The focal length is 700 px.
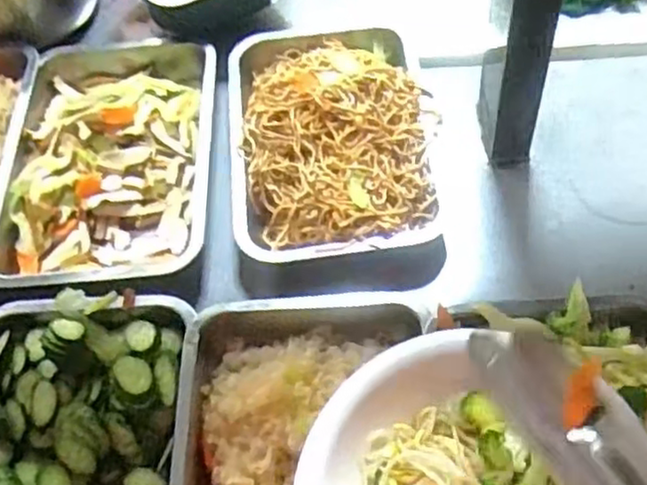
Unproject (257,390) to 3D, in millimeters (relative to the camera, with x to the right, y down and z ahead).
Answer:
(-53, 118, 568)

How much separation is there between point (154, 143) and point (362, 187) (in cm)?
22.7

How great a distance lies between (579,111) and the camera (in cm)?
73.7

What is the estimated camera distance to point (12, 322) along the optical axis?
61.6 centimetres

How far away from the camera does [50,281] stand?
65.3 cm

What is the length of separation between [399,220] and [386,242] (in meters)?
0.03

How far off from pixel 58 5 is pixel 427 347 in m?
0.61

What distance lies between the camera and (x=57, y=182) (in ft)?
2.30

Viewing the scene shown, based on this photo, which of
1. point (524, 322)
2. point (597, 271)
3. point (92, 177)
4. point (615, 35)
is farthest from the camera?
point (615, 35)

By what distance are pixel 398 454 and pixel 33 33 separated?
25.90 inches

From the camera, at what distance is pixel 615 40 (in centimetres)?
83.3

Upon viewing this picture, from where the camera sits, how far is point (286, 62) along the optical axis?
0.75 meters

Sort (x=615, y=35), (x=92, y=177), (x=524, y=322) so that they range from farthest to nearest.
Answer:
(x=615, y=35), (x=92, y=177), (x=524, y=322)

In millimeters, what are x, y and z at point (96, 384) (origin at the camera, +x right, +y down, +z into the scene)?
(-186, 116, 588)

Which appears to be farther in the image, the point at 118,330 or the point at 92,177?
the point at 92,177

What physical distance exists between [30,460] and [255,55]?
0.45 metres

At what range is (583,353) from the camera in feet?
1.73

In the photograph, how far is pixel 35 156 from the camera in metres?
0.71

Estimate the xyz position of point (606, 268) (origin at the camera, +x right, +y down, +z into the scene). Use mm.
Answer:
(257, 24, 628)

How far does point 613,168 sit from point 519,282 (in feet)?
0.56

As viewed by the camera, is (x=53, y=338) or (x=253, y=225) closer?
(x=53, y=338)

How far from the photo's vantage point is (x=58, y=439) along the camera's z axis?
567 mm

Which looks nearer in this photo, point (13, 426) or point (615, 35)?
point (13, 426)
